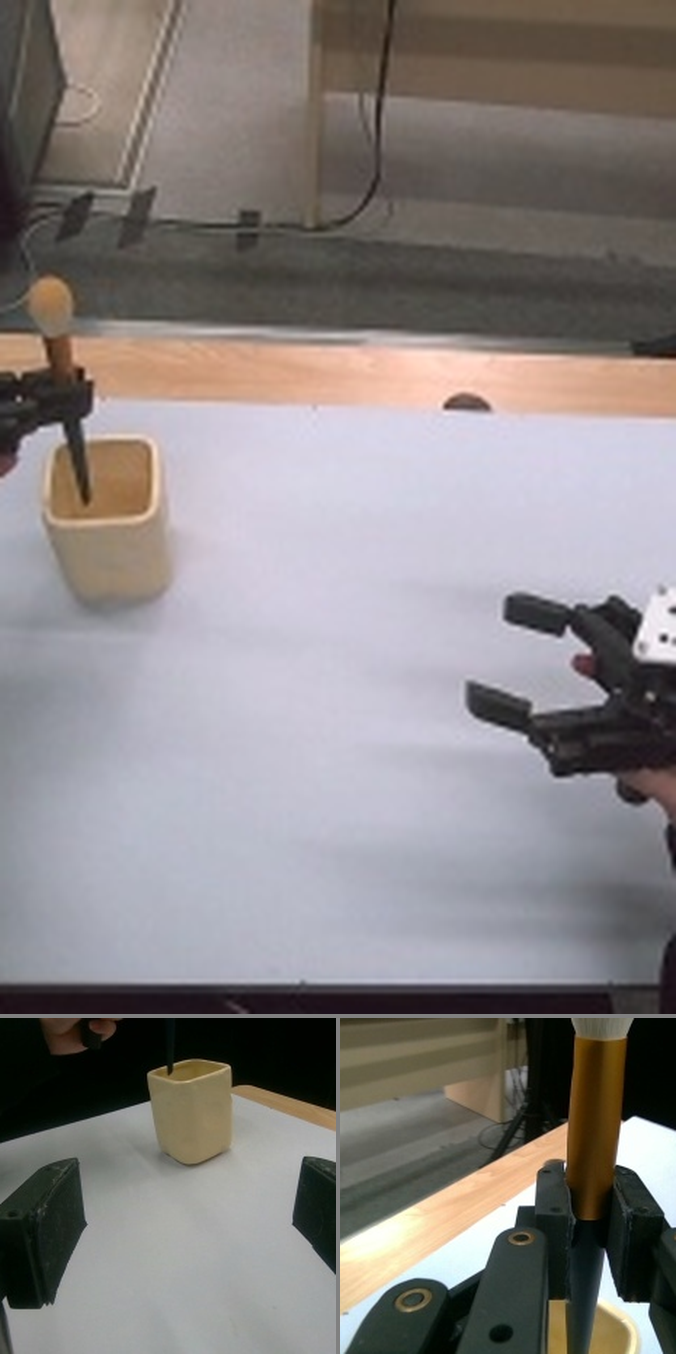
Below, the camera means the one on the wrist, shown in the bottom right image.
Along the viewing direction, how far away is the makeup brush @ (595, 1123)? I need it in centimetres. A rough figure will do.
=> 8 centimetres
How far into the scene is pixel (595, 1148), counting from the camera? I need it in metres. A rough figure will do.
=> 0.09 metres
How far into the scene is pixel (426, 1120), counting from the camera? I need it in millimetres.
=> 2097 millimetres
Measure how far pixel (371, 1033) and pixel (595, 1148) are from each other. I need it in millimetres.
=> 1523 millimetres
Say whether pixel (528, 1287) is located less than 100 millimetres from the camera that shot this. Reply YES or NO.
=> YES
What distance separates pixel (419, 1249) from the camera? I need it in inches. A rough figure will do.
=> 15 inches
